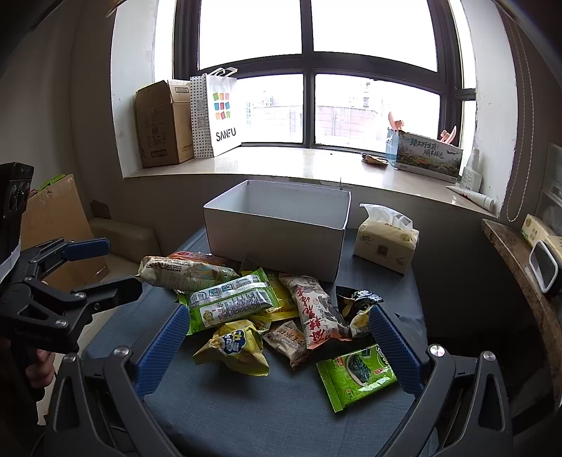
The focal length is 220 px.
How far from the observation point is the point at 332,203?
537 millimetres

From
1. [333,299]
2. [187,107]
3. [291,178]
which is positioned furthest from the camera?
[187,107]

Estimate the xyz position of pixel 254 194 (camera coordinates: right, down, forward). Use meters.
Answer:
(-0.066, -0.139, 0.612)

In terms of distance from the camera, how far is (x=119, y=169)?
75.8 cm

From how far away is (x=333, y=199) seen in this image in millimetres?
533

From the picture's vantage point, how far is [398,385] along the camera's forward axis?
0.227m

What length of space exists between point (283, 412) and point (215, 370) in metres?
0.116

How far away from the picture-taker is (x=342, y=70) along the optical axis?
756 millimetres

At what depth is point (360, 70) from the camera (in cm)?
72.9

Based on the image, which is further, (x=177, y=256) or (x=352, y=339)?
(x=177, y=256)

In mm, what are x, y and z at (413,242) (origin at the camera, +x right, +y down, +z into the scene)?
(288, -1, 392)

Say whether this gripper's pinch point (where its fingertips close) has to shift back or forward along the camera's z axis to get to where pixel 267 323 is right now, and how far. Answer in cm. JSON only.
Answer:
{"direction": "forward", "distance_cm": 16.7}

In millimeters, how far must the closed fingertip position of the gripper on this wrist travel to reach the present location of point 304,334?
179

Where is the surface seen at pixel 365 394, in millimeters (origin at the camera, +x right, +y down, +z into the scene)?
(115, 195, 212)

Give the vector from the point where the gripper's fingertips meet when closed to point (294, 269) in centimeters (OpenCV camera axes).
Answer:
(3.5, 1.6, 30.5)

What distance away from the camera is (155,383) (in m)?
0.067

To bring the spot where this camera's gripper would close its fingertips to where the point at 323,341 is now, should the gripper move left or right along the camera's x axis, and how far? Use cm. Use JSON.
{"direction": "right", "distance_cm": 6.0}

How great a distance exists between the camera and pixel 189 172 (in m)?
0.693

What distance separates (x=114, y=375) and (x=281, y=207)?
1.879ft

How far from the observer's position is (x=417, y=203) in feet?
1.630

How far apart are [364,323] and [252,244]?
264 mm

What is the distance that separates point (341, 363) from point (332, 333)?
4.6 cm

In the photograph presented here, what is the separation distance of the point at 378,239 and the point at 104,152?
1.178m

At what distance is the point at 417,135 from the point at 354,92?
16.60 inches

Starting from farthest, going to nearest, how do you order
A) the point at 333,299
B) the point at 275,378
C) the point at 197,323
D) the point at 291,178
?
the point at 291,178 → the point at 333,299 → the point at 197,323 → the point at 275,378

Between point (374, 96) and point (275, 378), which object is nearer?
point (275, 378)

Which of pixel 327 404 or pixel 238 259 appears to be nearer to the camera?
pixel 327 404
